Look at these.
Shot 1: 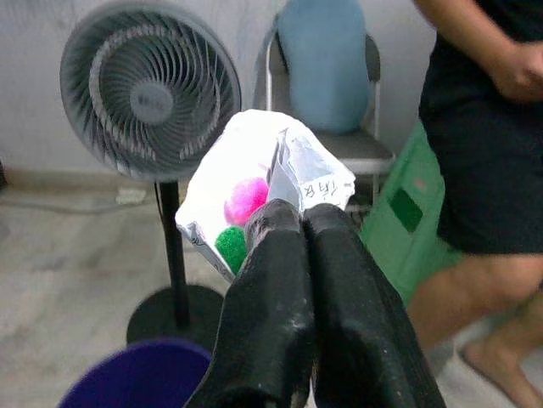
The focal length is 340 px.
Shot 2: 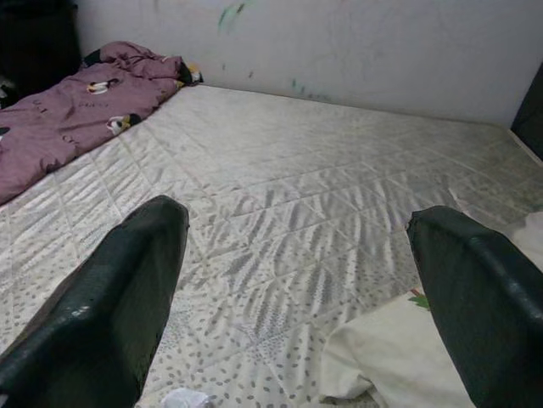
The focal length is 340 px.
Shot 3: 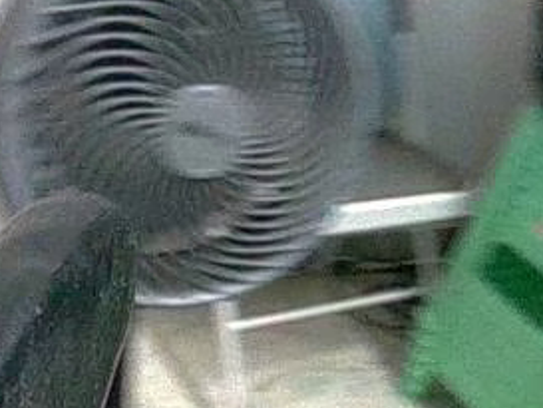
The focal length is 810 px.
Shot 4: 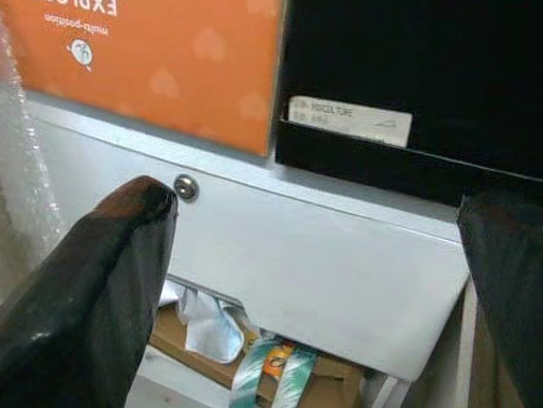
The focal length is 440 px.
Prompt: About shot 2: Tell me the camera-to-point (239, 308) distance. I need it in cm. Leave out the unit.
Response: 53.5

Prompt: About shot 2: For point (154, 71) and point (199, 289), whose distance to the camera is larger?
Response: point (154, 71)

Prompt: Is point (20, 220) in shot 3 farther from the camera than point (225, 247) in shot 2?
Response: nope

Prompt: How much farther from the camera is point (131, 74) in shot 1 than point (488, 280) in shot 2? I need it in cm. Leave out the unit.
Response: 42.3

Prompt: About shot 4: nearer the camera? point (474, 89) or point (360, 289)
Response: point (474, 89)

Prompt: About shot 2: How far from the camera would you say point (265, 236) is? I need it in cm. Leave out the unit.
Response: 67.5

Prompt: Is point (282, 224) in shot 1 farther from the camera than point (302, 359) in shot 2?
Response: nope

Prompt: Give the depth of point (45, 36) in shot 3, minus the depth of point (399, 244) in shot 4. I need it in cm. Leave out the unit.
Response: 18.0

